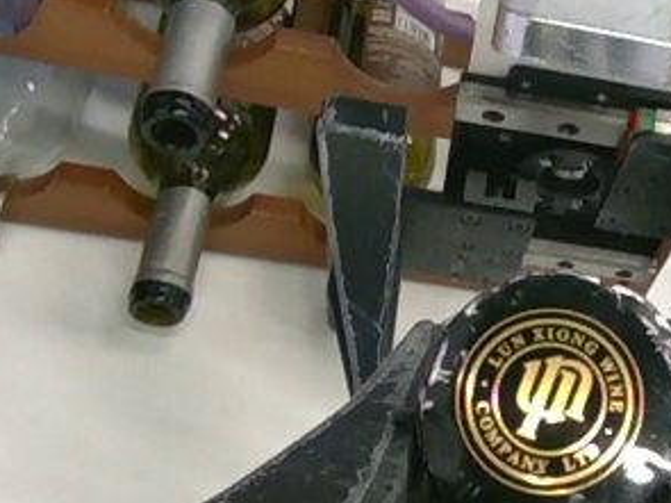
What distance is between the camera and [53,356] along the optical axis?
51.6 cm

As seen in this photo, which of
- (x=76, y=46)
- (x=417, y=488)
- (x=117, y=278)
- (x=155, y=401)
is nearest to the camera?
(x=417, y=488)

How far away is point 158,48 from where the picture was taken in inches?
18.56

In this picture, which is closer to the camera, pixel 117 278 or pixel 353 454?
pixel 353 454

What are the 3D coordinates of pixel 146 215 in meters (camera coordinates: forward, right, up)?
(0.556, -0.095, 0.020)

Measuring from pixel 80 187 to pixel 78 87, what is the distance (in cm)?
7.2

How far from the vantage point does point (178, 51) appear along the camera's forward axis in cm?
44.3

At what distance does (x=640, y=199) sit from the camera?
26.0 centimetres

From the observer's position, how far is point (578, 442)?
0.101 meters

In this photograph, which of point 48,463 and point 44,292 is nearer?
point 48,463

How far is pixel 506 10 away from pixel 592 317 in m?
0.105

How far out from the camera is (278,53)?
46.4cm

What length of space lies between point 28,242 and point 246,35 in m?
0.171

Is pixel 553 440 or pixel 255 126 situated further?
pixel 255 126

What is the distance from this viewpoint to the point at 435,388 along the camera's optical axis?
109 mm

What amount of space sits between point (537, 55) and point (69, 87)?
16.45 inches

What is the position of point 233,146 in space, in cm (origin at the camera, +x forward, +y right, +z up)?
(54.5, -5.0, 5.6)

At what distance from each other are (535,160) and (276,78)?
221 millimetres

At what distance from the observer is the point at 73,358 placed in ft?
1.698

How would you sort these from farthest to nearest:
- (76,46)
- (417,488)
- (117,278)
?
(117,278), (76,46), (417,488)

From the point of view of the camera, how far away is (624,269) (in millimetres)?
316

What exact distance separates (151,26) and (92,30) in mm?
34

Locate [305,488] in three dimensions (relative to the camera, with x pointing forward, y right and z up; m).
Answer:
(0.089, -0.002, -0.020)
